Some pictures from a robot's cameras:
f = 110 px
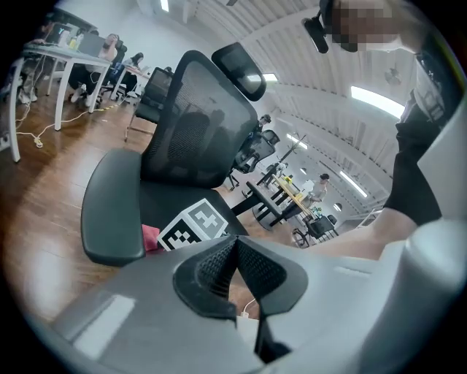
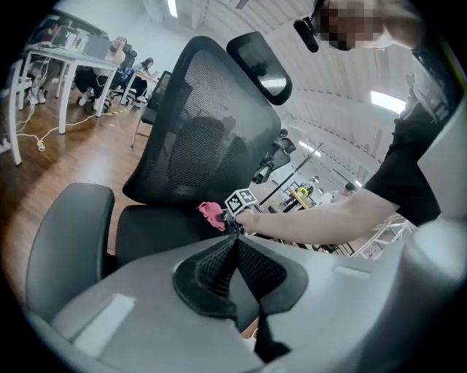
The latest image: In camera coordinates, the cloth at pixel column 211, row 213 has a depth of 0.43m.
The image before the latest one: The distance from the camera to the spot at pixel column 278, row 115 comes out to 3.64m.
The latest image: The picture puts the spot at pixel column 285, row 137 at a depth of 1.25m.
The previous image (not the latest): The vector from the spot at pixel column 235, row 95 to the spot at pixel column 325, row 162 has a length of 4.61m.
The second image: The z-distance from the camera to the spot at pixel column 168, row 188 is 0.29m.
